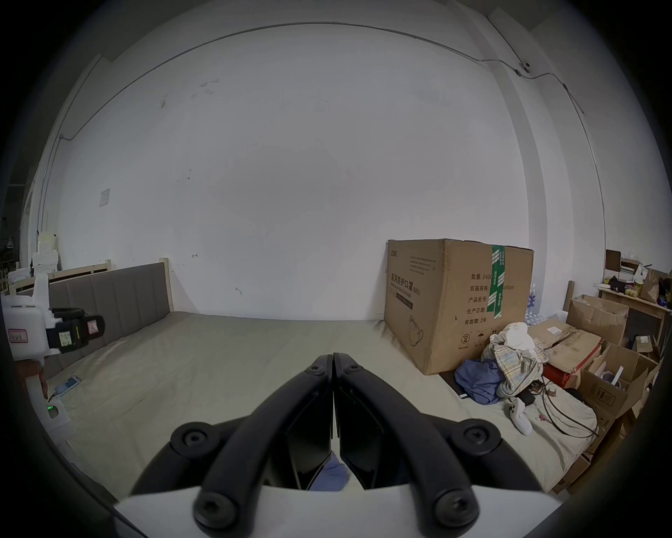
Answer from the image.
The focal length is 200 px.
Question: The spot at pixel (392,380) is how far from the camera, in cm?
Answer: About 60.7 cm.

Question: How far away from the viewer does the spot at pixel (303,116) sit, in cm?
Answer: Its depth is about 104.3 cm.

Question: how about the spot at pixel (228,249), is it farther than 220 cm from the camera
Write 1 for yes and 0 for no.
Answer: 0

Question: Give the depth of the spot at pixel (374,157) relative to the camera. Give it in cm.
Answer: The camera is 110.5 cm from the spot at pixel (374,157).

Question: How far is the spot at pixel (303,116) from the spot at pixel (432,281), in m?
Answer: Looks like 1.246 m.

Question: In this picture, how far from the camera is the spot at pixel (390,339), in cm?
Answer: Estimated at 94.1 cm.

